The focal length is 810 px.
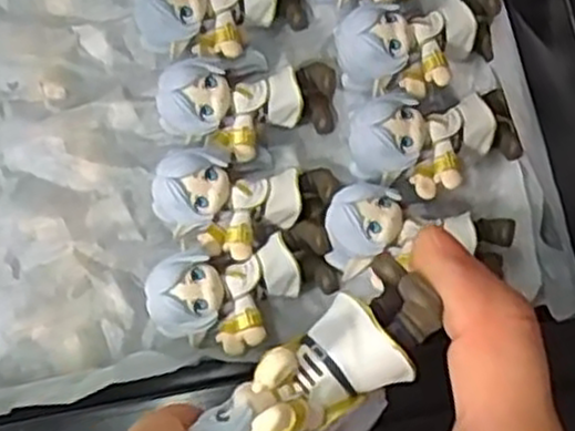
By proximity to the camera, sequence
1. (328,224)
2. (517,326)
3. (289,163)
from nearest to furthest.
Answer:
(517,326)
(328,224)
(289,163)

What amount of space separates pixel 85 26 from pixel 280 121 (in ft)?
0.283

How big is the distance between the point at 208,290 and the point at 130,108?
0.278ft

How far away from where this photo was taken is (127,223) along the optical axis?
29.9 centimetres

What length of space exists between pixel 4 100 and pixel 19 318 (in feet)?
0.281

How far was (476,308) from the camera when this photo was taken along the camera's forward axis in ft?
0.507

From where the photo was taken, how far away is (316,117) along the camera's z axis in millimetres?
301

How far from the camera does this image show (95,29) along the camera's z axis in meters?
0.315

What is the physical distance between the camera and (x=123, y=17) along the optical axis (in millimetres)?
315

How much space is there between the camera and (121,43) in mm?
317

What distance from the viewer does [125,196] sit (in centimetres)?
30.6

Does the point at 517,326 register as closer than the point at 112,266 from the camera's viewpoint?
Yes

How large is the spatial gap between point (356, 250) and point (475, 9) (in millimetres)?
107

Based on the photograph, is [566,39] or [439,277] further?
[566,39]

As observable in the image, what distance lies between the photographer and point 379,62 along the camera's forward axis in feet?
0.914

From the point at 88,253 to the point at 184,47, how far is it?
0.083 m

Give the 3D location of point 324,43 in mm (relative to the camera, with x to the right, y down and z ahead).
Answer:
(14, -66, 311)

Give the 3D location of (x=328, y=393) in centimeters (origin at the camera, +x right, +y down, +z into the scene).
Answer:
(0.8, 3.6, 16.3)

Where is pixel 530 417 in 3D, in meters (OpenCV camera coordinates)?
(0.045, 0.038, 0.149)

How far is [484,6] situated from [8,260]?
197 millimetres

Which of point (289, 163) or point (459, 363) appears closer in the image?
point (459, 363)

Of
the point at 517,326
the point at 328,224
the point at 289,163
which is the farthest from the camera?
the point at 289,163

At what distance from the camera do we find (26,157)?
0.997ft
